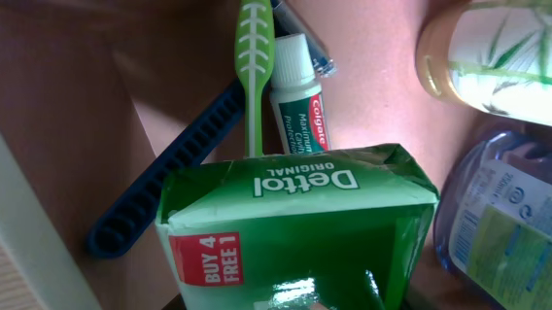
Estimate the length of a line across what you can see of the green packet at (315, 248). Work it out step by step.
True span ~ 4.8 cm
Opposite edges: (164, 251), (421, 246)
Span in the image = sqrt((421 - 164)**2 + (251 - 246)**2) = 257 px
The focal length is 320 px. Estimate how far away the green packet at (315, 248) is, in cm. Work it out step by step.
Distance from the camera = focal length * true span / span in the image = 320 * 4.8 / 257 = 6.0 cm
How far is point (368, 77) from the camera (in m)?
0.149
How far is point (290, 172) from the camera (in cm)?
6.0
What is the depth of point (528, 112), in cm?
10.2
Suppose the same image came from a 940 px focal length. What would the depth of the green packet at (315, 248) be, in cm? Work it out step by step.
Distance from the camera = focal length * true span / span in the image = 940 * 4.8 / 257 = 17.6 cm
